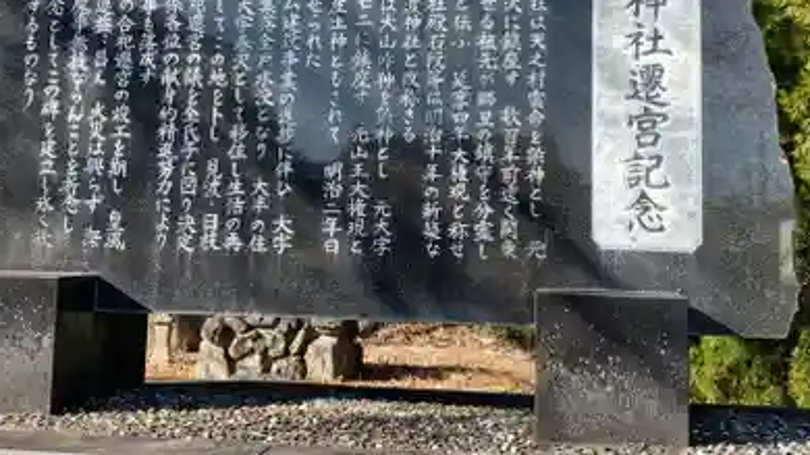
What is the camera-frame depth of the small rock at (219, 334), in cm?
960.2
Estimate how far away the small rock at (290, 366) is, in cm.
932.8
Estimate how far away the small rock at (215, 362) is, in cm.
944.5
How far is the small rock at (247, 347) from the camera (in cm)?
950.8
